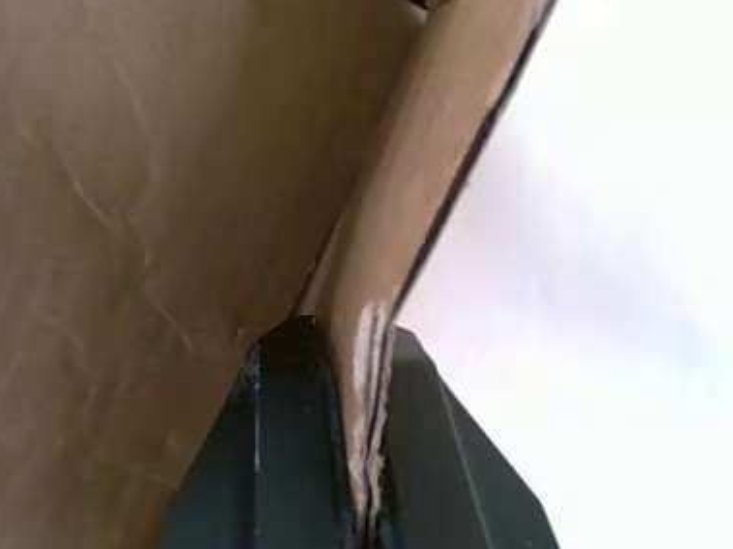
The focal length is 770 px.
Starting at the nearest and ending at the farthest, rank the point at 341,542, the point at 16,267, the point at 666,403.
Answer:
1. the point at 341,542
2. the point at 16,267
3. the point at 666,403

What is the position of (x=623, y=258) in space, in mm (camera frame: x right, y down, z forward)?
(48, -3, 150)

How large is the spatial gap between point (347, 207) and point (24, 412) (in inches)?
1.90

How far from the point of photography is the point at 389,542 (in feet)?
0.20

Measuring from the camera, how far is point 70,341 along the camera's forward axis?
0.09m

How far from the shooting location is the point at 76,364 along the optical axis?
9.0cm

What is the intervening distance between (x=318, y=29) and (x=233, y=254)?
30mm

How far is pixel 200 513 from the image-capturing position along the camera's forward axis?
6.1cm

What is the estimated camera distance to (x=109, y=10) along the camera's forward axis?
80 millimetres

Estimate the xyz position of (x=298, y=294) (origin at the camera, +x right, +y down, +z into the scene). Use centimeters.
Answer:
(-0.9, 0.3, 10.2)

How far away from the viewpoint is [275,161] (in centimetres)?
9.6

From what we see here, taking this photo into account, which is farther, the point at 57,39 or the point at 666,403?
the point at 666,403

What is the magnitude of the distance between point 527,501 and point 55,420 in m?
0.06

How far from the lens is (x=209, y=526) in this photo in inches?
2.35

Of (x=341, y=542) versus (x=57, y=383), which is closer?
(x=341, y=542)

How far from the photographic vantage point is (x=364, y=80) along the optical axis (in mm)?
98

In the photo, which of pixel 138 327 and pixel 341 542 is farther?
pixel 138 327

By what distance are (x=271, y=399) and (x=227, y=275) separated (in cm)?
3.2

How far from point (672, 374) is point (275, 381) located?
101mm

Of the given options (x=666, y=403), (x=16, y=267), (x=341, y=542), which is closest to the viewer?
(x=341, y=542)

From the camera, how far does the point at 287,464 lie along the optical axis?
0.06 meters

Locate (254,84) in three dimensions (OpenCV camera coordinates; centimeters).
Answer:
(-1.4, -2.3, 9.2)

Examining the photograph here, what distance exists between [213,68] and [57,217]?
2.5 cm
